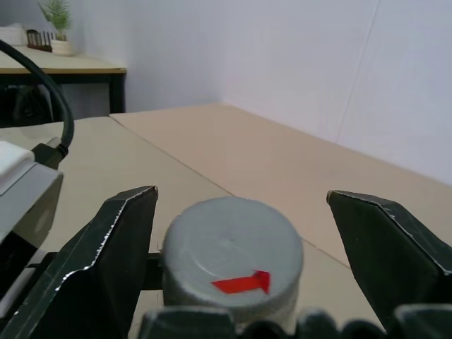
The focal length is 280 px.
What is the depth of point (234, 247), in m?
0.077
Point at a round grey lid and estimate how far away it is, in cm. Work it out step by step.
Pixel: (227, 238)
Endpoints: (163, 244), (301, 264)
Size in pixels = sqrt((301 - 163)^2 + (264 - 244)^2) = 139 px
Actual size ≈ 4.3 cm
Distance from the camera = focal length * actual size / size in pixels = 280 * 4.3 / 139 = 8.7 cm
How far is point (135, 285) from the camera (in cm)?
7.9
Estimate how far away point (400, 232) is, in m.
0.067
